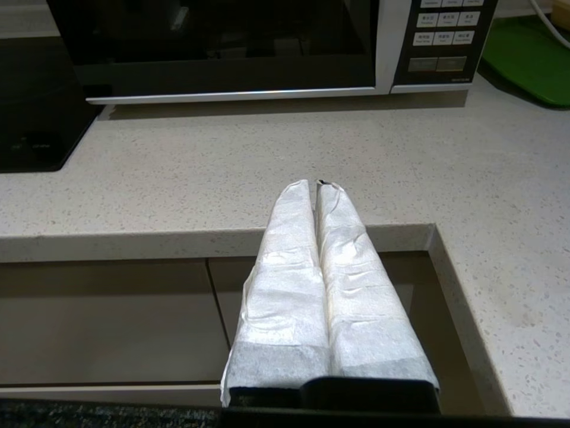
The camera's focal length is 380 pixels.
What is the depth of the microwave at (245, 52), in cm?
44.3
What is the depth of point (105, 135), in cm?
48.2
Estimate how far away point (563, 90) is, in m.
0.493
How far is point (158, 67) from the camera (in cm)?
46.0
